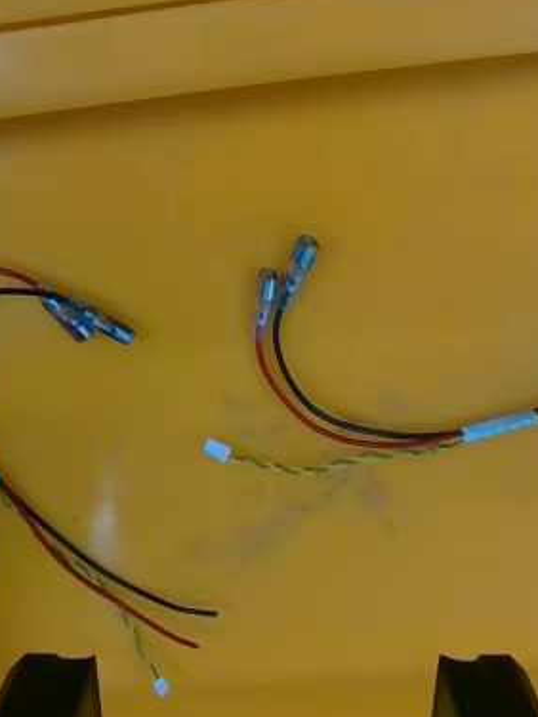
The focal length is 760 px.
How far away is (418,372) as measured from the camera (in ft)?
0.765

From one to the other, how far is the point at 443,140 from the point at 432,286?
0.043 meters

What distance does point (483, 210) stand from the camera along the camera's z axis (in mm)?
208

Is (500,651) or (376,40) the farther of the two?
(500,651)

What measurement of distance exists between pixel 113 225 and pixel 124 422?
0.217 feet

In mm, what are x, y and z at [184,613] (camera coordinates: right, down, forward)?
(-31, 93, 281)

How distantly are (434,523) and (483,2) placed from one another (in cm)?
17.9

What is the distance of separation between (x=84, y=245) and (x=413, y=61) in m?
0.118

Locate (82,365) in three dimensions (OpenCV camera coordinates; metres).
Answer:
(-0.058, 0.002, 0.235)

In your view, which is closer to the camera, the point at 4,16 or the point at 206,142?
the point at 4,16

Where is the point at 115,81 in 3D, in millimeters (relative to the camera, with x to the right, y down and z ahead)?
(-28, -51, 134)

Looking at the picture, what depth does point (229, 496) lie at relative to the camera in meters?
0.257

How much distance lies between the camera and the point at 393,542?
0.868 feet

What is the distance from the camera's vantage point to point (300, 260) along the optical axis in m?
0.212

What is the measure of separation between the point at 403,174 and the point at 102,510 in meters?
0.150

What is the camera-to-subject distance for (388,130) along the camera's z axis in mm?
199

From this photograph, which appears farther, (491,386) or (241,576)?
(241,576)

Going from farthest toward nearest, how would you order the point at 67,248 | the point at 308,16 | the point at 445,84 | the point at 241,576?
1. the point at 241,576
2. the point at 67,248
3. the point at 445,84
4. the point at 308,16

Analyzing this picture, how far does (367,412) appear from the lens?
0.240 metres

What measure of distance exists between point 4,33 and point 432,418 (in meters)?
0.167

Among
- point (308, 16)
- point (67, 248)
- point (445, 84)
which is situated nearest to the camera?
point (308, 16)

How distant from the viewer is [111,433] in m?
0.247

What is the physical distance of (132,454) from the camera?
250mm
